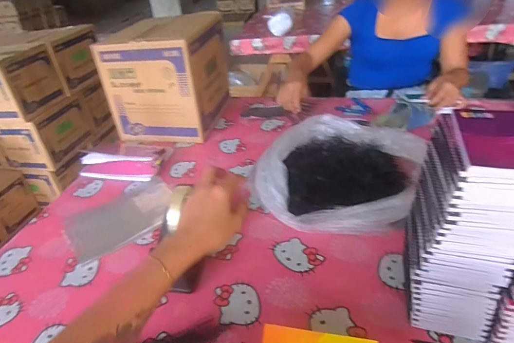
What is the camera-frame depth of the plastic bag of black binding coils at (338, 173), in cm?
71.2
